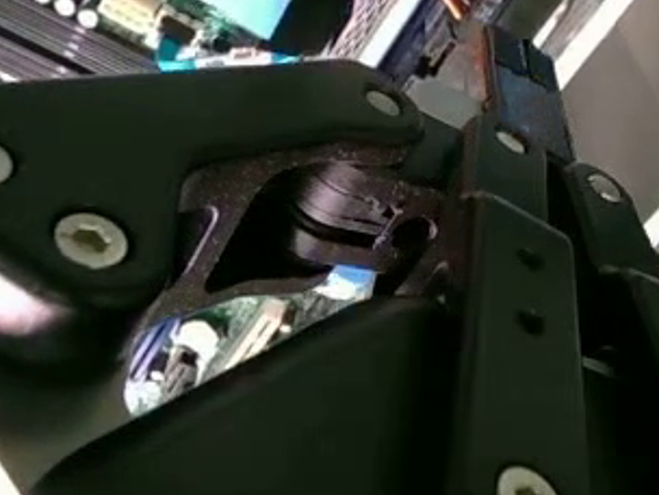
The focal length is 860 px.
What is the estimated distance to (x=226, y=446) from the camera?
0.069 m

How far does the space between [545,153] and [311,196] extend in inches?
1.62

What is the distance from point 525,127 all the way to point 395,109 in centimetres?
3.0

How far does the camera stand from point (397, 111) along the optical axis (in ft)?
0.373

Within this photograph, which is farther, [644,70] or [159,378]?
[159,378]

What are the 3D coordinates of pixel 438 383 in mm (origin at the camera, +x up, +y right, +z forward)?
(-12, 10, 81)

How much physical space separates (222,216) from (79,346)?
0.099 feet

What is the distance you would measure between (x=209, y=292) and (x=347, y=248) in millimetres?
19

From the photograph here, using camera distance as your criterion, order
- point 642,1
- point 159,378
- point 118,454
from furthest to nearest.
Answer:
point 159,378 → point 642,1 → point 118,454

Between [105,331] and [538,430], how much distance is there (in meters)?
0.036

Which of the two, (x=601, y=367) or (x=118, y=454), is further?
(x=601, y=367)

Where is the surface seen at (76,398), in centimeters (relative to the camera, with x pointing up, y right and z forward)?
(-1.2, -2.1, 7.6)

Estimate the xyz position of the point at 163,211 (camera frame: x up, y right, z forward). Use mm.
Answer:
(3, -15, 81)

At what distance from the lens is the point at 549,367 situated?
0.079 meters

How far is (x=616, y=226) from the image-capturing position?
0.389 feet

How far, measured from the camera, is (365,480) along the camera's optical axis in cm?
7.2

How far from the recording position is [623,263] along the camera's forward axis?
0.111m

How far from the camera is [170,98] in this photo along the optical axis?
94 millimetres

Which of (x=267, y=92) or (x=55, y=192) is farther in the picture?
(x=267, y=92)

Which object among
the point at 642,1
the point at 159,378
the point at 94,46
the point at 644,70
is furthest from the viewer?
the point at 159,378

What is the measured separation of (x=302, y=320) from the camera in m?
0.439

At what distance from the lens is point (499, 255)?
9.0 cm
